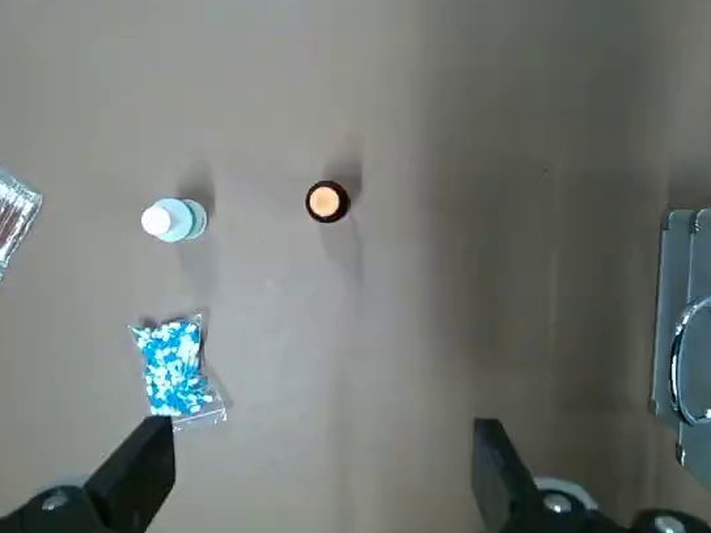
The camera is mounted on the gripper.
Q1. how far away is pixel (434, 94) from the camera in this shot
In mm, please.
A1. Close to 585 millimetres.

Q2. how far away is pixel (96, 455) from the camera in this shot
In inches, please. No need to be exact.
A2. 25 inches or so.

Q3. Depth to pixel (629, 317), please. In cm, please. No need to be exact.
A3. I'd estimate 61 centimetres.

